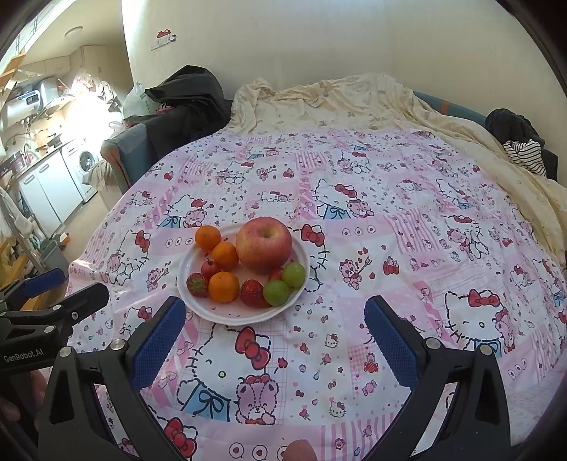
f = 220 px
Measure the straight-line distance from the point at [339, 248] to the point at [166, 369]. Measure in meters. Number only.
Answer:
0.302
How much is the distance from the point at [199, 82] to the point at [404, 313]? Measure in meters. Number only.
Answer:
1.405
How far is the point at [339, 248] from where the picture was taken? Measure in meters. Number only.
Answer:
0.335
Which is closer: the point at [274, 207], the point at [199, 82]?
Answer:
point at [274, 207]
